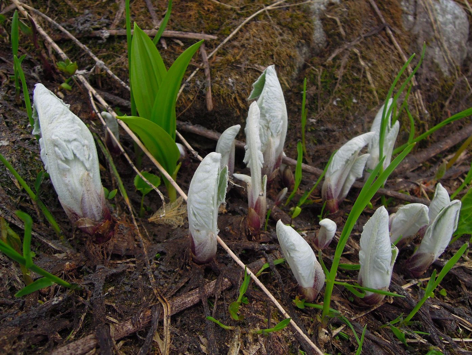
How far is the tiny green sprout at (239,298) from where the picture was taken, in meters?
0.23
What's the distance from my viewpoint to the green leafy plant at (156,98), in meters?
0.28
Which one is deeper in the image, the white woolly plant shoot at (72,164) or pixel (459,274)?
pixel (459,274)
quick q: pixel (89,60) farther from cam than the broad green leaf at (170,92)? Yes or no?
yes
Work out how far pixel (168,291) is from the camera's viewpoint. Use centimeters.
25
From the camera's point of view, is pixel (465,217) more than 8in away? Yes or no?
yes
